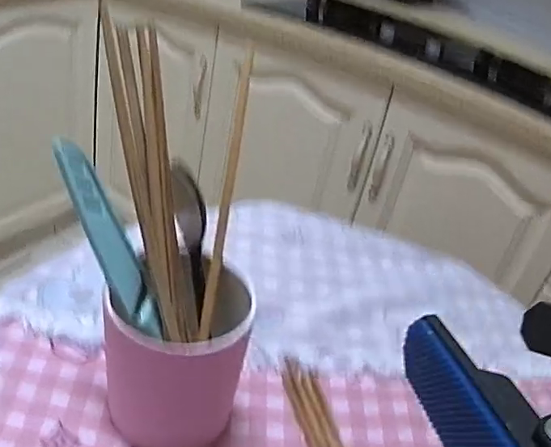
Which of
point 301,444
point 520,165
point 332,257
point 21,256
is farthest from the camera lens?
point 21,256

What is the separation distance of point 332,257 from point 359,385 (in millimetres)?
150

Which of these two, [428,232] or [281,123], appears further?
[281,123]

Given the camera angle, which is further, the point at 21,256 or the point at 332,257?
the point at 21,256

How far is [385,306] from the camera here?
44.0cm

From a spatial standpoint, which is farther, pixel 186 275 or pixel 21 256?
pixel 21 256

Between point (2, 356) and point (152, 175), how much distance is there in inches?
7.12

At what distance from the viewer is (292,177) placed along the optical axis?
1.062 metres

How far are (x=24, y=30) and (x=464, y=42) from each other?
39.10 inches

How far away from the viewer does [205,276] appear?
0.949 ft

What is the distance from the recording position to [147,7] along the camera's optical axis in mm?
1088

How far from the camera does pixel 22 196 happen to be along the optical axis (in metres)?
1.265

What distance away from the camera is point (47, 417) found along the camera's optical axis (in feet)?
0.929

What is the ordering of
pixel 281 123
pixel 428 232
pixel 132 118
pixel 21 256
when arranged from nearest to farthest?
pixel 132 118 < pixel 428 232 < pixel 281 123 < pixel 21 256

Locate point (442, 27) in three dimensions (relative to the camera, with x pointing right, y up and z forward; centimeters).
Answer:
(33.5, 36.7, 87.5)

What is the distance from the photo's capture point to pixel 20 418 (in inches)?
10.88

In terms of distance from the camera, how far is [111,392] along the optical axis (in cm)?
27.4

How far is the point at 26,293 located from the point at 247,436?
208 mm

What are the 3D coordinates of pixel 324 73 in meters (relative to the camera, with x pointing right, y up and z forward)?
(0.098, 0.283, 0.921)

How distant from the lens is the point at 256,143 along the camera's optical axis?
3.543ft

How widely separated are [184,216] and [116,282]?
55 mm

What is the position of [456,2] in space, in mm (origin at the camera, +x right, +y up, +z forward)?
(526, 596, 1231)

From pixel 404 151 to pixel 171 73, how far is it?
23.08 inches
